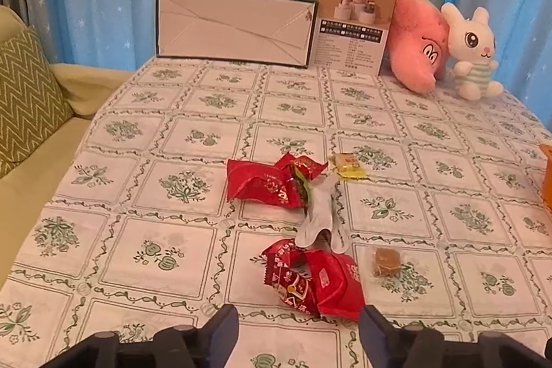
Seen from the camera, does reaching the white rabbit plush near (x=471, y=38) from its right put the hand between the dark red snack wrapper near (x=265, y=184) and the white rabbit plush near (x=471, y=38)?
no
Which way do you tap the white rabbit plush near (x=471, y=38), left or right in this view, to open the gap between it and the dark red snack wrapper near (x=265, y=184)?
right
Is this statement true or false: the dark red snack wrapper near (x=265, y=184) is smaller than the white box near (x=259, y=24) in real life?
true
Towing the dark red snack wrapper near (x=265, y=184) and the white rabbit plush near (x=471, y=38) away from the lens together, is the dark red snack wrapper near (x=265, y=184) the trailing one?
yes
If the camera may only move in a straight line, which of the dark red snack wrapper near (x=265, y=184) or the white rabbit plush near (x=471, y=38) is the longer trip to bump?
the white rabbit plush
